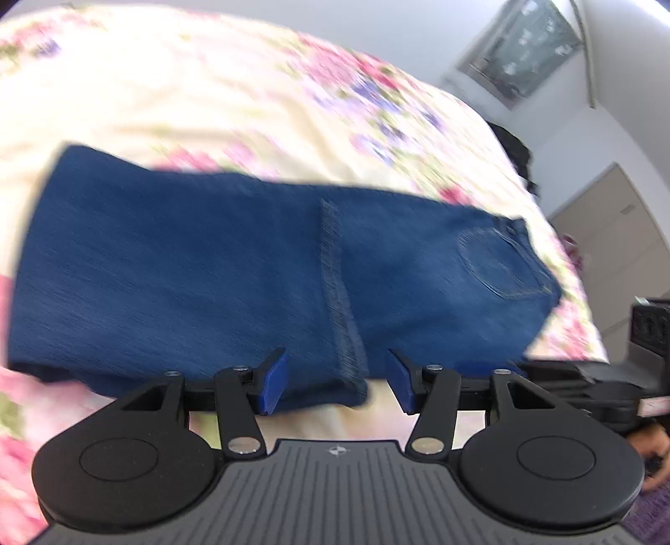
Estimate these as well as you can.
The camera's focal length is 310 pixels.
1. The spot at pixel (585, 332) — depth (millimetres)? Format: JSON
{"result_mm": 559}
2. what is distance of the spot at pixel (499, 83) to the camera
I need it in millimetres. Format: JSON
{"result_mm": 1933}
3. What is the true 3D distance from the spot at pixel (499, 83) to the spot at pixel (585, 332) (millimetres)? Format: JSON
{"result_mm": 2331}
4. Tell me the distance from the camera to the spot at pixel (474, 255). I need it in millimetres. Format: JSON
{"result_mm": 426}
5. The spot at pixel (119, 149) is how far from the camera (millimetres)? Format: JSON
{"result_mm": 235}
